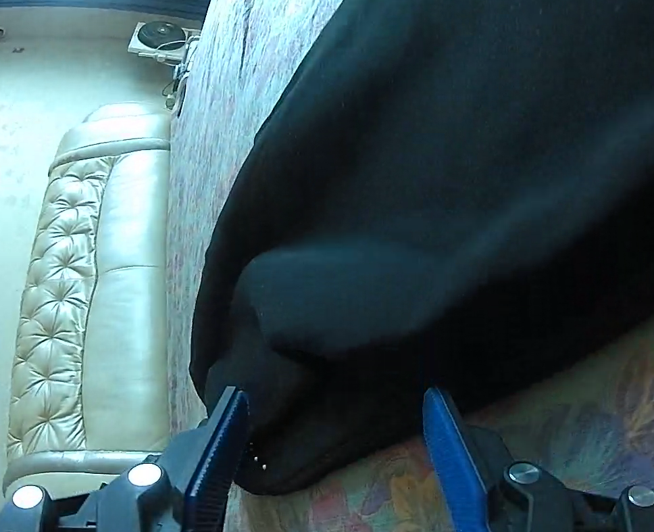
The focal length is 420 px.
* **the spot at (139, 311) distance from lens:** 126 cm
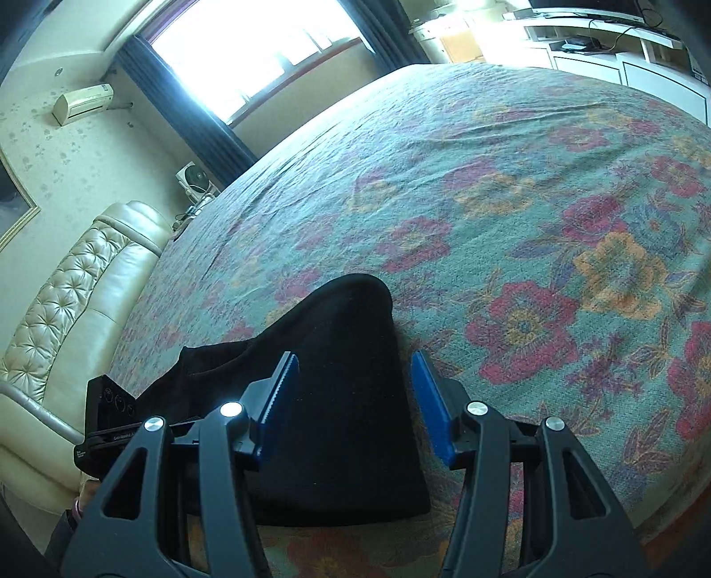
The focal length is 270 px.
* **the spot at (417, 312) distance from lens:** 21 cm
